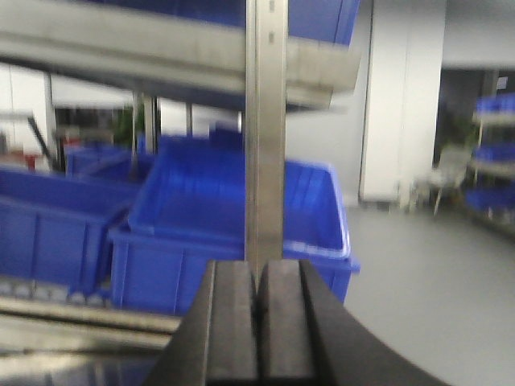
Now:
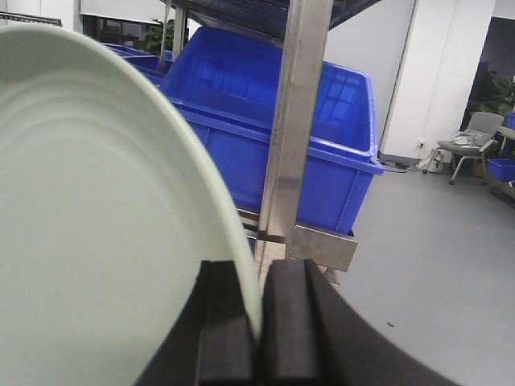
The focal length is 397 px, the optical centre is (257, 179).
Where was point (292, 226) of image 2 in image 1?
hidden
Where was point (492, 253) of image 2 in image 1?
[486, 290]
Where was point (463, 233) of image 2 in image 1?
[454, 273]
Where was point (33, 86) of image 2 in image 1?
out of view
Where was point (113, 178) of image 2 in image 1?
out of view
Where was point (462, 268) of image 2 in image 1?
[459, 311]
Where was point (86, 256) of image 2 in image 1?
out of view
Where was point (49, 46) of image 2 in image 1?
out of view
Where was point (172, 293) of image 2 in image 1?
out of view
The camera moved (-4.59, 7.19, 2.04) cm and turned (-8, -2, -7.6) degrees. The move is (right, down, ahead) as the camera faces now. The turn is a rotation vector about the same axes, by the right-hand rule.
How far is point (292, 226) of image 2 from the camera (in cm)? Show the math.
Match in image 1: hidden, so can't triangulate
Depth by eye ~ 67.0 cm
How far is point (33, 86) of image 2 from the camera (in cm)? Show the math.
Match in image 1: out of view, so can't triangulate
Depth by eye ~ 15.3 cm
